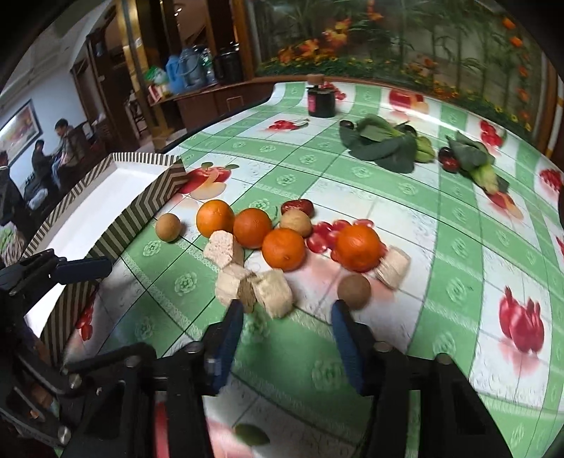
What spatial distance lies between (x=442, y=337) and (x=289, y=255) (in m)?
0.124

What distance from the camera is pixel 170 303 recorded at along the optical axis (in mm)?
149

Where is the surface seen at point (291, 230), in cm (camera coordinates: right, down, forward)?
(0.5, -1.4, 15.2)

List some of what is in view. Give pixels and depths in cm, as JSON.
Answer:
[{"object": "red date", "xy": [298, 206], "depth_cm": 17.9}, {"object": "brown round fruit", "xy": [168, 226], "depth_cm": 17.9}]

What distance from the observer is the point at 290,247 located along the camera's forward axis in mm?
144

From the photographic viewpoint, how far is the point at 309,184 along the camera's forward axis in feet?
0.730

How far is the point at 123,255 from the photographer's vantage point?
187 mm

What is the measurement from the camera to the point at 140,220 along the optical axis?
202mm

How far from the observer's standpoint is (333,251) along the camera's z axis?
0.166 metres

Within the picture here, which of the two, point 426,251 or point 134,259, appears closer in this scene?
point 426,251

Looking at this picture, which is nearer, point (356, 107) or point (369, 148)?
point (369, 148)

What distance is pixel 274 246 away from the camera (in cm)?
14.6

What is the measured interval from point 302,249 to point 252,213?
0.152ft

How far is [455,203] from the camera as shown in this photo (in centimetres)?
18.8

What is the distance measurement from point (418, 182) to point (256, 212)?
197 millimetres

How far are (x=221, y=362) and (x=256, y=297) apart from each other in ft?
0.206

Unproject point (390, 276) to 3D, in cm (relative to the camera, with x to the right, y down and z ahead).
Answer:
(6.9, 1.7, 12.8)

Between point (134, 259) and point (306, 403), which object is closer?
point (306, 403)
